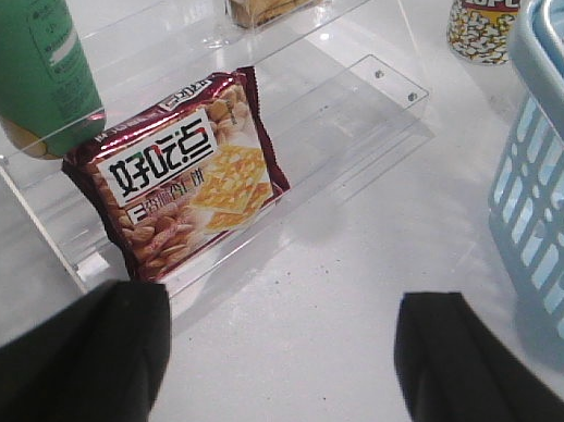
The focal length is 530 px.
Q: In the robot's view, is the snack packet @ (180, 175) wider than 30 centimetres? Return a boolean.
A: false
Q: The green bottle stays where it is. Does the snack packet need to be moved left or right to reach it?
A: left
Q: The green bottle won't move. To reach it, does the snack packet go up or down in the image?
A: up
